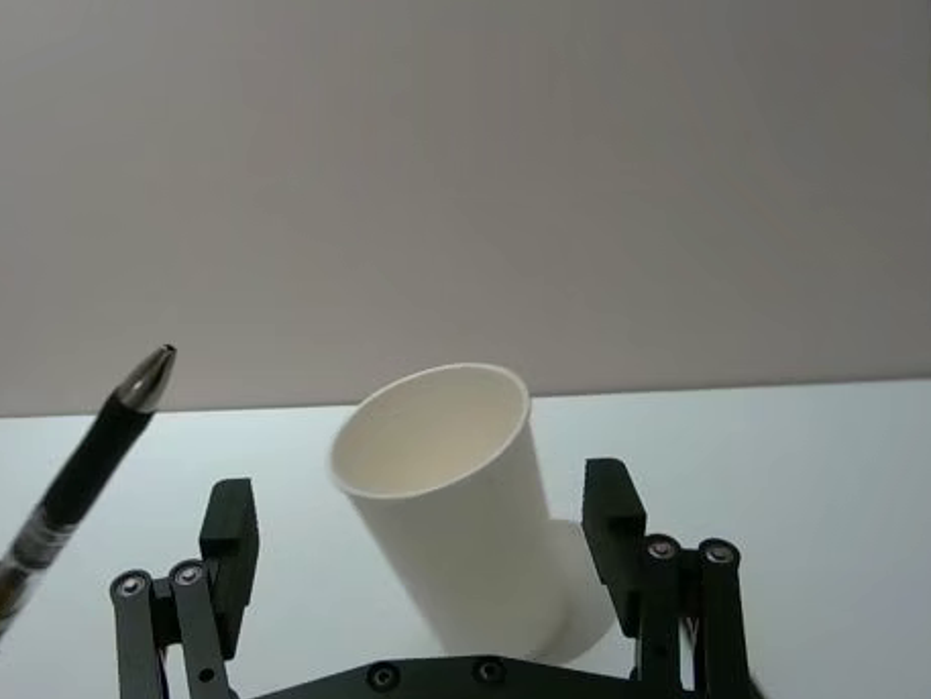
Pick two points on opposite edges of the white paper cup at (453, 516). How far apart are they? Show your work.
Physical span ≈ 7.1 cm
Edges: (372, 533), (544, 499)
Span in the image = sqrt((544 - 372)^2 + (533 - 499)^2) = 175 px
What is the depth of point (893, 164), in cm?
36.9
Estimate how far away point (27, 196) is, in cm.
61.4
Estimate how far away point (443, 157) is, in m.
0.458
